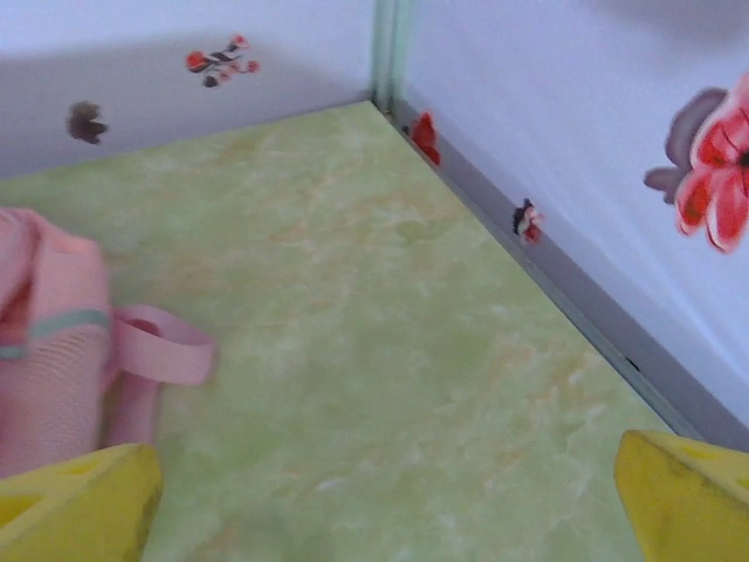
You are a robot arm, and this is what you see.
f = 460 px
**Question:** tcp to the backpack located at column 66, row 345 along the approach axis, how far
Answer in a sentence.
**Answer:** The fingertips would come level with the backpack after a forward move of 12.5 centimeters.

**Question:** tcp to the strap located at column 159, row 348 along the approach axis, how far
Answer in a sentence.
**Answer:** The fingertips would come level with the strap located at column 159, row 348 after a forward move of 15.4 centimeters.

**Question:** Horizontal alignment with the backpack requires moving which way, left or right? Answer in a sentence.
**Answer:** The lateral correction needed for the backpack is to the left.

**Question:** Which way should I jog the tool to line it up with the strap located at column 159, row 348, left or right? Answer in a sentence.
**Answer:** Relative to the gripper, the strap located at column 159, row 348 is on the left.

